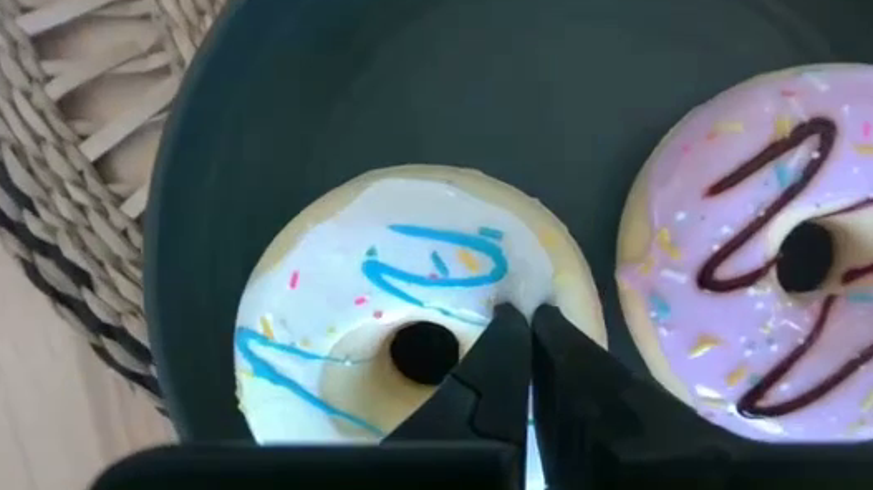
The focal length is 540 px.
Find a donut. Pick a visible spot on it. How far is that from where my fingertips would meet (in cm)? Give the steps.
Where the fingertips would meet: at (538, 340), depth ≈ 10.9 cm
Donut: at (424, 244), depth ≈ 10.8 cm
Ahead = object depth - fingertip depth = 10.8 - 10.9 = -0.1 cm
Right of the fingertips ≈ -2.3 cm
Down from the fingertips ≈ -1.9 cm
Total distance = sqrt(ahead^2 + right^2 + down^2) = sqrt((-0.1)^2 + (-2.3)^2 + (-1.9)^2) = 3.0 cm
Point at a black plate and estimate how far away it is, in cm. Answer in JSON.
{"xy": [512, 63], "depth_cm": 12.7}
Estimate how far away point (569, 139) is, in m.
0.131
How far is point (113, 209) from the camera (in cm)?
14.4
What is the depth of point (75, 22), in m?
0.137
